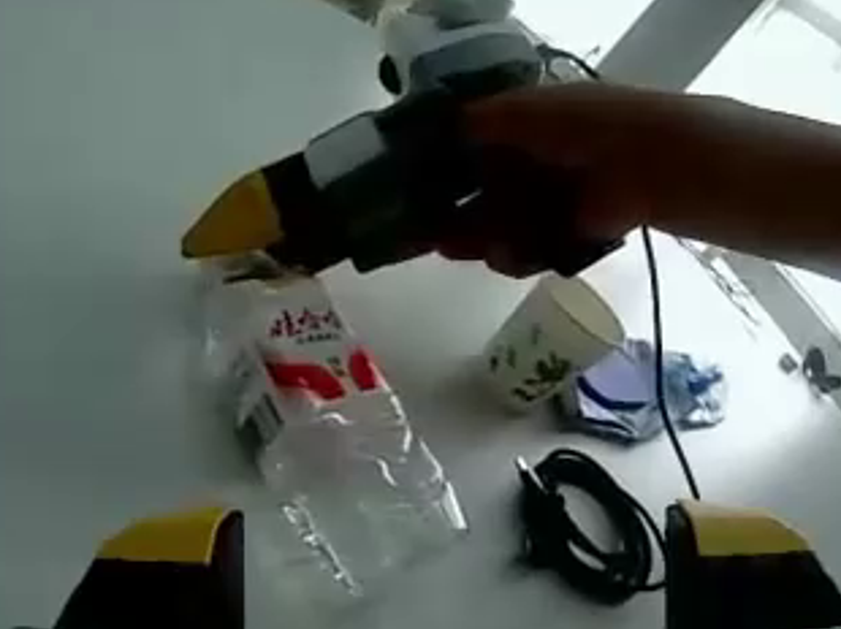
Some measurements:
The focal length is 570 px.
How much is the width of the paper cup at pixel (562,323)?
Answer:
5.5 cm
Give the depth of the paper cup at pixel (562,323) relative to the camera.
Answer:
32.6 cm
Find the depth of the bottle at pixel (359,492).
Answer:
19.2 cm
